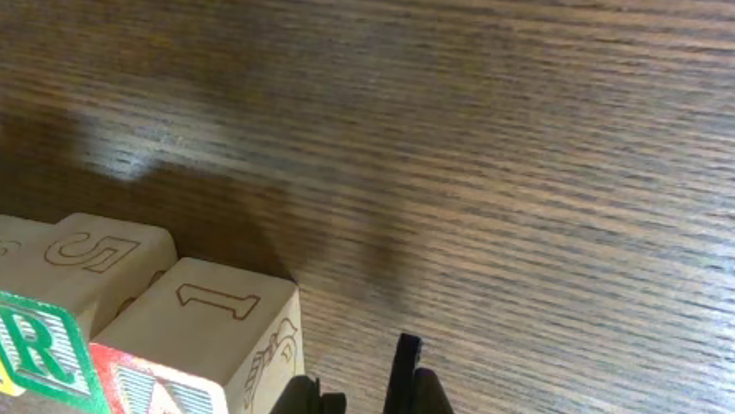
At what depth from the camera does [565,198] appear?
0.287 ft

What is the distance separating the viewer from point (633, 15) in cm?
7.3

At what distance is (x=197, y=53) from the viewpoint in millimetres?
96

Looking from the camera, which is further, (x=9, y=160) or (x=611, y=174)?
(x=9, y=160)

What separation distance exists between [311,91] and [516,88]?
0.03 metres

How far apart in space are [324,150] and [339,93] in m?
0.01

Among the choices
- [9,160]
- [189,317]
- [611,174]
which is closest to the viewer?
[611,174]

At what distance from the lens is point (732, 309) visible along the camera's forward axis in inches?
3.44

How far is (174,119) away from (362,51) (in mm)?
43

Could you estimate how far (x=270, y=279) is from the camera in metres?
0.12

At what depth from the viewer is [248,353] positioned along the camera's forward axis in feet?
0.32

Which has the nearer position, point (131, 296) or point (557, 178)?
point (557, 178)

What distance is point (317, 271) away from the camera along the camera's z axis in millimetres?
111

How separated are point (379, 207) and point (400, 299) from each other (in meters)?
0.02

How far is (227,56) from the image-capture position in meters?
0.10

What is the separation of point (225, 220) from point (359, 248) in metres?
0.03

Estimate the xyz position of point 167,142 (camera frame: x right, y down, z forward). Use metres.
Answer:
(-0.042, -0.013, 0.108)

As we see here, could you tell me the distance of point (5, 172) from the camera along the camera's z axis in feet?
0.43

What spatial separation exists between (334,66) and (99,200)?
7.1 cm

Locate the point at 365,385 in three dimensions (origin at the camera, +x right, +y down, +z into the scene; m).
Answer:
(-0.001, 0.041, 0.123)

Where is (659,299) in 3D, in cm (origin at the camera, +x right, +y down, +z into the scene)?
(4.7, 1.5, 9.0)

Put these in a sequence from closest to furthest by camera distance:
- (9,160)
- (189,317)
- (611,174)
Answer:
(611,174) < (189,317) < (9,160)
